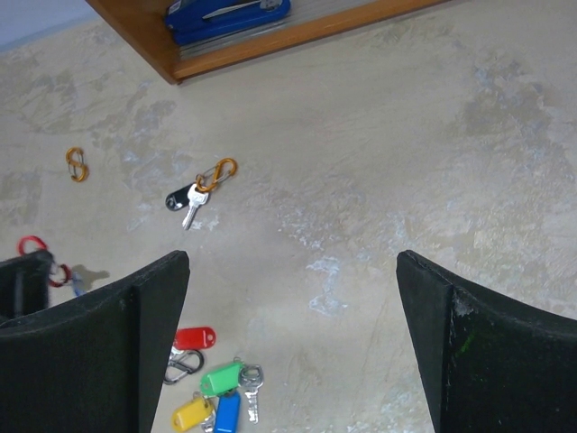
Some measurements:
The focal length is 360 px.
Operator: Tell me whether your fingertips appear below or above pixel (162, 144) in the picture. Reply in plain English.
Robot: In the picture, the fingertips are below pixel (162, 144).
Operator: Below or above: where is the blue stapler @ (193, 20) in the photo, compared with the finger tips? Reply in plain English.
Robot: In the photo, the blue stapler @ (193, 20) is above the finger tips.
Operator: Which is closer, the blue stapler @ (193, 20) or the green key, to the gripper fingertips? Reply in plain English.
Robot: Weighing the blue stapler @ (193, 20) against the green key, the one closer to the hand is the green key.
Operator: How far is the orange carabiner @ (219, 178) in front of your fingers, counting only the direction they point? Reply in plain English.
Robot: The forward distance from the fingertips along the approach axis to the orange carabiner @ (219, 178) is 21.2 cm.
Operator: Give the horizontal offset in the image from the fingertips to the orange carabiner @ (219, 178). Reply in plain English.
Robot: The lateral shift required before the jaws line up with the orange carabiner @ (219, 178) is 8.5 cm left.
